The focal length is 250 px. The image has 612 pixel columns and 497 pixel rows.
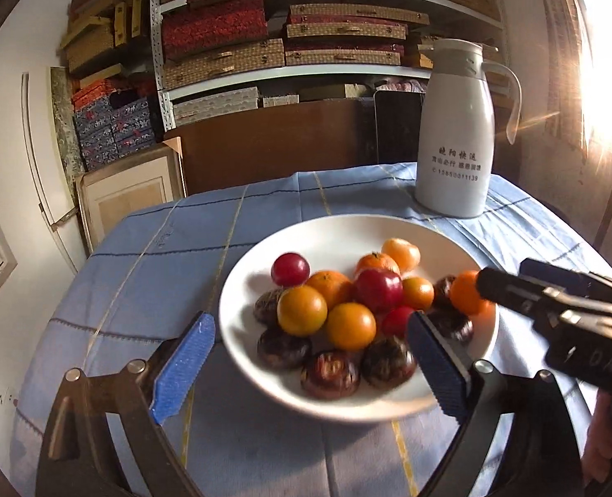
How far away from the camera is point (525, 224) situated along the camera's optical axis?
319mm

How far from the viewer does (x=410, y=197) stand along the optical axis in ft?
1.41

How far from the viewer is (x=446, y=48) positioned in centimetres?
25.0

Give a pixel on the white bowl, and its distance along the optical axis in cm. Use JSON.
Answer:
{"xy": [247, 288], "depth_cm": 25.2}

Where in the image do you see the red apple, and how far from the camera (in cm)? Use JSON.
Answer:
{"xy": [378, 290], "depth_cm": 18.7}

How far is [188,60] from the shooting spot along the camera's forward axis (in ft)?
2.51

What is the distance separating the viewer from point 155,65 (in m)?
0.75

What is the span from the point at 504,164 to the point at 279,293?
5.116 feet

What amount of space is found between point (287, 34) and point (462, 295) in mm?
1122

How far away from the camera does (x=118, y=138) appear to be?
93.7cm

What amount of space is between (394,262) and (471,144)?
0.24 meters

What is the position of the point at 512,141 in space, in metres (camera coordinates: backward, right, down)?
(-0.287, 0.341, -0.176)

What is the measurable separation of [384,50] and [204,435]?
4.485 feet

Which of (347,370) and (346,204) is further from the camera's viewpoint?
(346,204)

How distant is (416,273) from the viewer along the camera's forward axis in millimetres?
261

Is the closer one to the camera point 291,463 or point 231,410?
point 291,463

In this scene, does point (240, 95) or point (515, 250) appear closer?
point (515, 250)

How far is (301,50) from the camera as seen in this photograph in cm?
83.3

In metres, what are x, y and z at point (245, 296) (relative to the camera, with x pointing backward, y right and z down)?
(-0.242, -0.059, 0.047)
